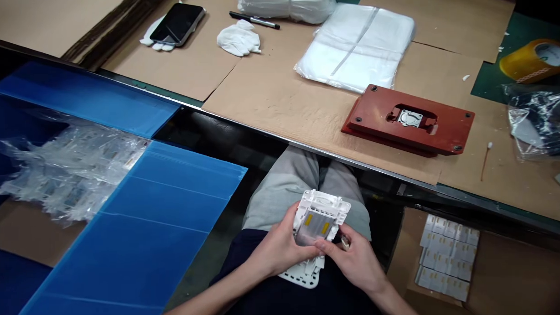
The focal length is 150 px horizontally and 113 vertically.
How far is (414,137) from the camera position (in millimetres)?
231

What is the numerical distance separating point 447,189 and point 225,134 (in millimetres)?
1088

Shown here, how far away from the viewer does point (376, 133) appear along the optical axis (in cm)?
25.1

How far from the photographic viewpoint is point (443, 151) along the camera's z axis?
0.227 metres

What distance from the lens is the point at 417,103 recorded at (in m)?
0.239

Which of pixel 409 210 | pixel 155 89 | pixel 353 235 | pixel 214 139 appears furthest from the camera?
pixel 214 139

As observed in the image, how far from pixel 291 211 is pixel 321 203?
63 mm

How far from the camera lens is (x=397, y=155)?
0.929ft

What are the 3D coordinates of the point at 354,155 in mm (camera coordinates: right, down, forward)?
(157, -5, 291)

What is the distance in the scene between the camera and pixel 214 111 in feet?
1.116

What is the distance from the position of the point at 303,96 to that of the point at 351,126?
152 mm

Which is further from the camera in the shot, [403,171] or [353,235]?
[403,171]

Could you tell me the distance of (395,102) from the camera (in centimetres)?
24.4

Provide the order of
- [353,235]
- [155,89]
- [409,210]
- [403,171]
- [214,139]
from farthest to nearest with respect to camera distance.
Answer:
[214,139] > [409,210] > [155,89] > [403,171] > [353,235]

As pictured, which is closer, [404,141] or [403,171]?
[404,141]

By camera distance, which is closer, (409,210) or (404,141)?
(404,141)

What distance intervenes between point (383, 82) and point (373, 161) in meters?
0.245

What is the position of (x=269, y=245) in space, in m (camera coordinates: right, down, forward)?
(-0.014, 0.182, 0.233)

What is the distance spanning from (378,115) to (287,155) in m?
0.281

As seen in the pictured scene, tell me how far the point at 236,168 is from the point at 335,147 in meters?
0.254

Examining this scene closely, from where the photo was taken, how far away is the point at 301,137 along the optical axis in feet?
1.023

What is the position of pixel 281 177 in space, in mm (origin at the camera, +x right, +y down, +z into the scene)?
(5, 76, 417)

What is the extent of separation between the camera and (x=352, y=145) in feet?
0.974
